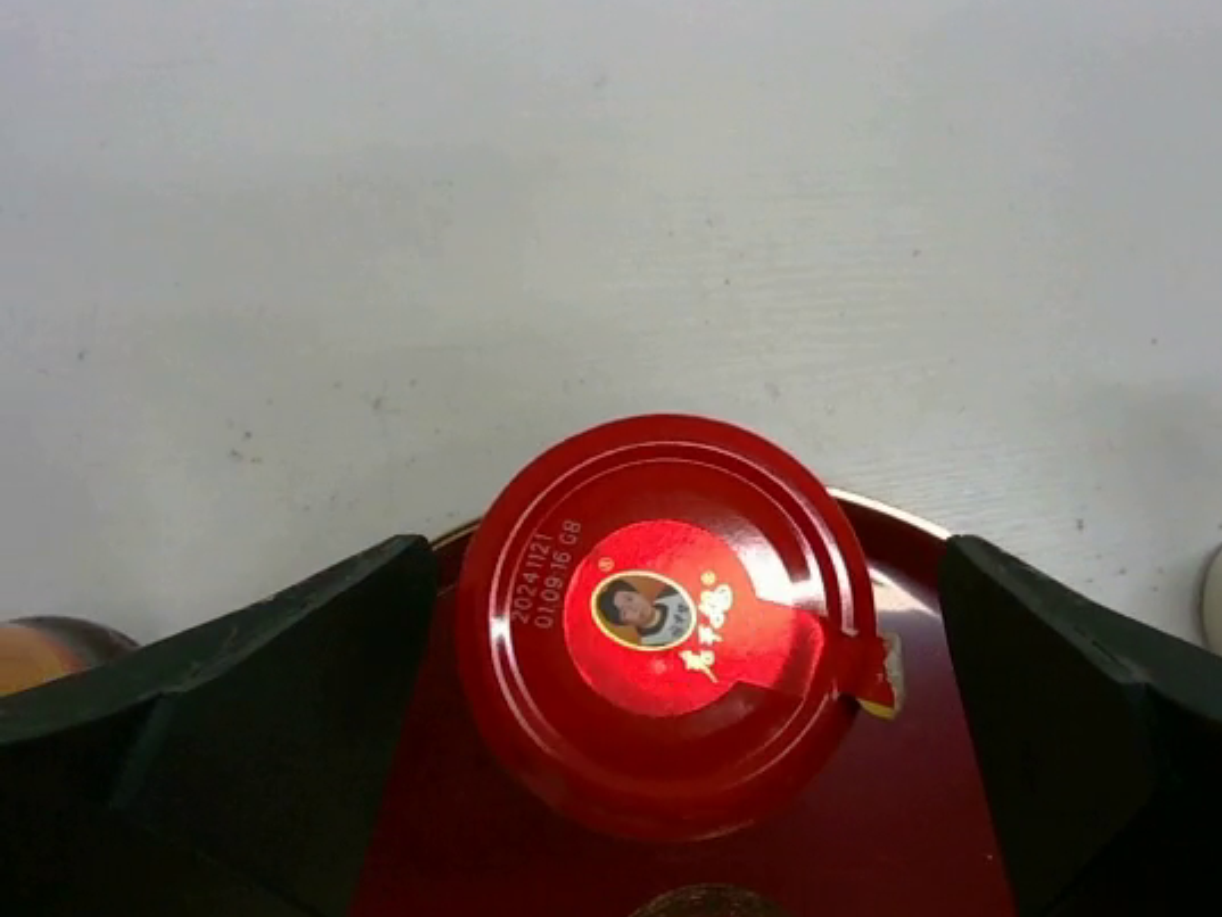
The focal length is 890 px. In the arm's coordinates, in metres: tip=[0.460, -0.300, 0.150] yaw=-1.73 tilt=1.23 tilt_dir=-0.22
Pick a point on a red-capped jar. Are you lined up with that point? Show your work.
Red-capped jar: pixel (661, 617)
Spot straight below the gripper: (683, 557)
Offset right in the picture ≈ -0.005 m
Offset up in the picture ≈ -0.012 m
Picture right, in the arm's axes = (cos(yaw), sin(yaw)) = (cos(-1.73), sin(-1.73)) = (-0.159, -0.987)
Picture up, in the arm's axes = (-sin(yaw), cos(yaw)) = (0.987, -0.159)
Move = offset right * picture right + offset up * picture up = -0.005 * (-0.159, -0.987) + (-0.012) * (0.987, -0.159) = (-0.011, 0.007) m
Target = tip + move = (0.460, -0.300) + (-0.011, 0.007) = (0.449, -0.293) m
Distance to move = sqrt((-0.011)^2 + 0.007^2) = 0.013 m
Lined up (within 0.02 m)? 0.013 < 0.02, so yes
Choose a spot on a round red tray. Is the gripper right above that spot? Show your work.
Round red tray: pixel (911, 856)
Spot straight below the gripper: (683, 557)
Offset right in the picture ≈ 0.083 m
Offset up in the picture ≈ -0.059 m
Picture right, in the arm's axes = (cos(yaw), sin(yaw)) = (cos(-1.73), sin(-1.73)) = (-0.159, -0.987)
Picture up, in the arm's axes = (-sin(yaw), cos(yaw)) = (0.987, -0.159)
Move = offset right * picture right + offset up * picture up = 0.083 * (-0.159, -0.987) + (-0.059) * (0.987, -0.159) = (-0.071, -0.073) m
Target = tip + move = (0.460, -0.300) + (-0.071, -0.073) = (0.389, -0.373) m
Distance to move = sqrt((-0.071)^2 + (-0.073)^2) = 0.102 m
Lined up (within 0.02 m)? 0.102 >= 0.02, so no
